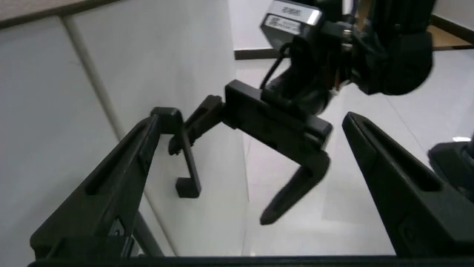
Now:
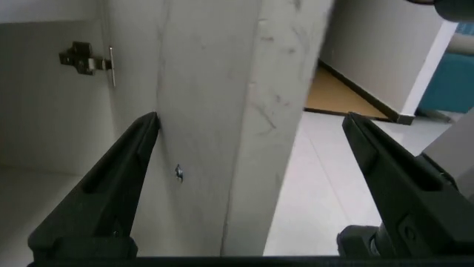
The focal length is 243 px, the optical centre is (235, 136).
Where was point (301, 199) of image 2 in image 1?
hidden
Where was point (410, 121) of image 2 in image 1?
out of view
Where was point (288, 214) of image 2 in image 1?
hidden
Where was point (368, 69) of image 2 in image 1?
out of view
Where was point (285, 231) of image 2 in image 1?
hidden
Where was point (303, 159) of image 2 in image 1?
[376, 104]
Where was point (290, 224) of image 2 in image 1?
hidden
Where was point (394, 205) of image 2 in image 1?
on the gripper
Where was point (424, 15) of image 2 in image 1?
out of view
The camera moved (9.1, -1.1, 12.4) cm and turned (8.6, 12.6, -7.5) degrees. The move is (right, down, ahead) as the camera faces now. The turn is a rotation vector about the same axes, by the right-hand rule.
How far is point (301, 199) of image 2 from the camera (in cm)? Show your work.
In image 1: hidden, so can't triangulate
Depth ~ 103.4 cm
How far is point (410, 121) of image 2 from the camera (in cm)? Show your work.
In image 1: out of view, so can't triangulate
Depth ~ 184.2 cm
